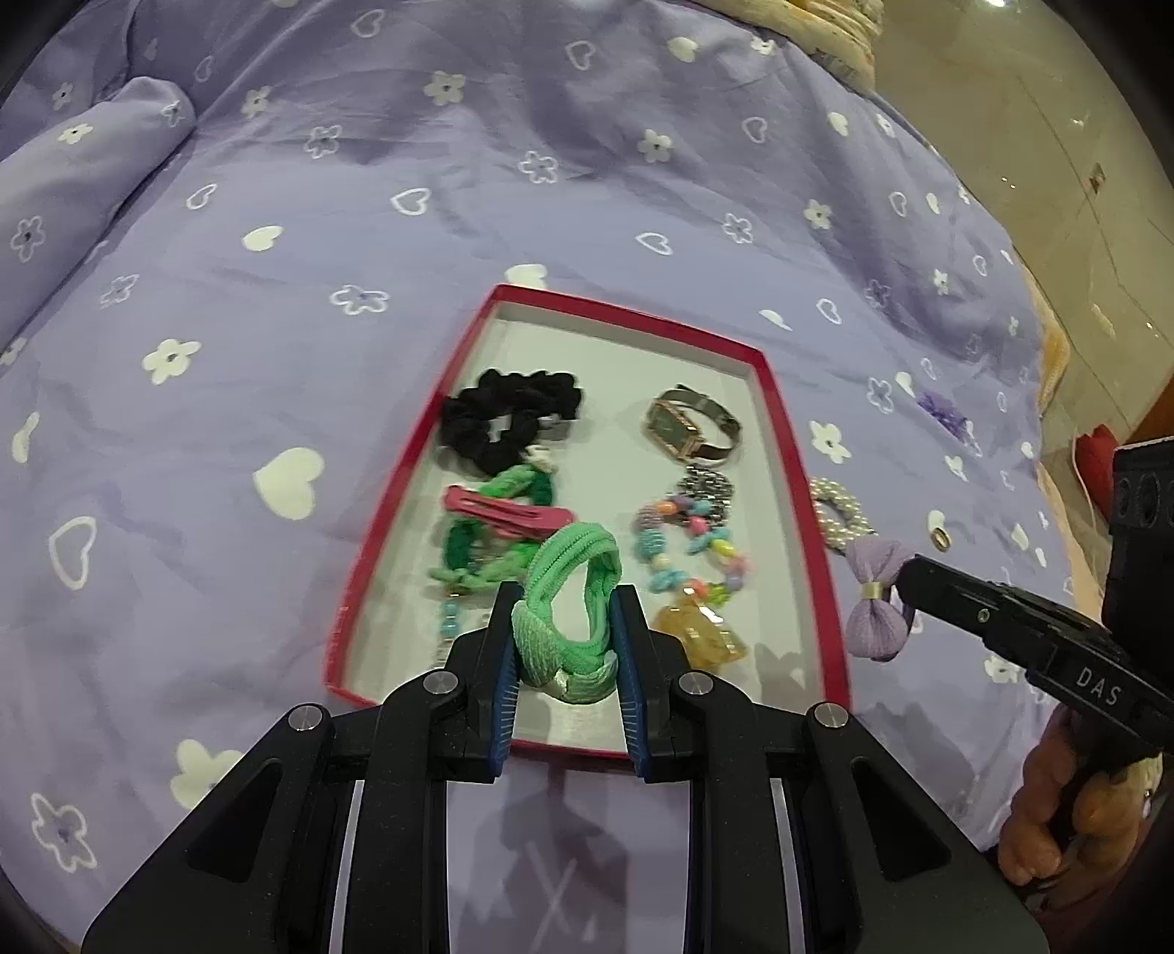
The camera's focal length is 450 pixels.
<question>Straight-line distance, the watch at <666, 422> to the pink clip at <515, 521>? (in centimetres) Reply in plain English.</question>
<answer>Straight-line distance, the watch at <666, 422> to the pink clip at <515, 521>: 12.1cm.</answer>
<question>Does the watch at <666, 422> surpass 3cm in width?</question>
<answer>yes</answer>
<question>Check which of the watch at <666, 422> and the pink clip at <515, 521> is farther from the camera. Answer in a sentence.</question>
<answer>Of the watch at <666, 422> and the pink clip at <515, 521>, the more remote from the camera is the watch.</answer>
